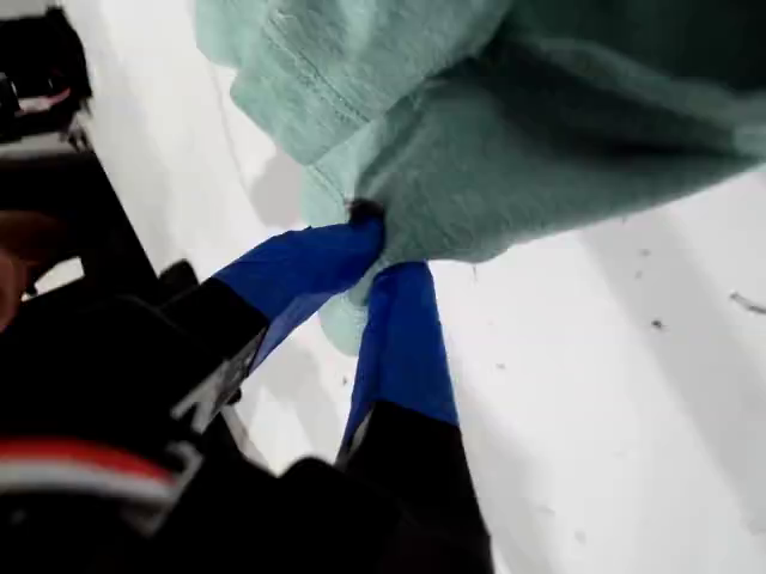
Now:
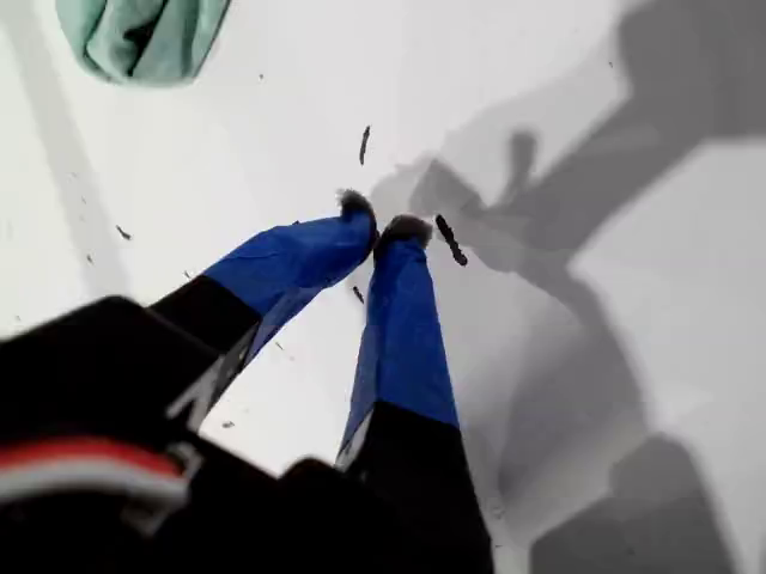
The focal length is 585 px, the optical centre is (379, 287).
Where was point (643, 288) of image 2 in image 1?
out of view
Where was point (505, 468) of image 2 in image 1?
out of view
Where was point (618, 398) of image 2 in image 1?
out of view
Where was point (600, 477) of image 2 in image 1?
out of view
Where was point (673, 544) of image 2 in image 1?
out of view
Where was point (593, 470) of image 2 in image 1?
out of view
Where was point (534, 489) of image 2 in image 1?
out of view
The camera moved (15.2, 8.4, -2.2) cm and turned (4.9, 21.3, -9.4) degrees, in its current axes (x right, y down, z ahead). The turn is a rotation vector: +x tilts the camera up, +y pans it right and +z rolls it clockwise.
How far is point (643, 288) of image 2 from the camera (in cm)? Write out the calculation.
Match in image 1: out of view, so can't triangulate
Depth ≈ 14.8 cm
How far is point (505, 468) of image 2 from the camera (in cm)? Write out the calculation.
Match in image 1: out of view, so can't triangulate
Depth ≈ 18.1 cm
